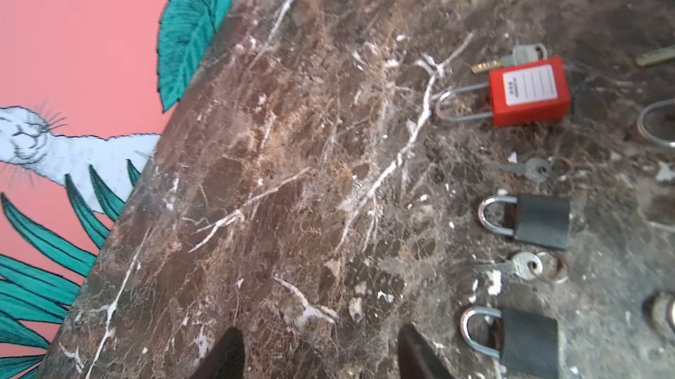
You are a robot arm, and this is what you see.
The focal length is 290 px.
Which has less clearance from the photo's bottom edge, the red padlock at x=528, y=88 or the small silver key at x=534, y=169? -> The small silver key
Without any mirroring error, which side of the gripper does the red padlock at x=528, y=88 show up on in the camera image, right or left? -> Right
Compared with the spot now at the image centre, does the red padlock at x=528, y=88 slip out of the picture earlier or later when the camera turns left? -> Earlier
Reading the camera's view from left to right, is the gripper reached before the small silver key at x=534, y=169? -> Yes
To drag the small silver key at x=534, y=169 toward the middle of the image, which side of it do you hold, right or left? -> Left
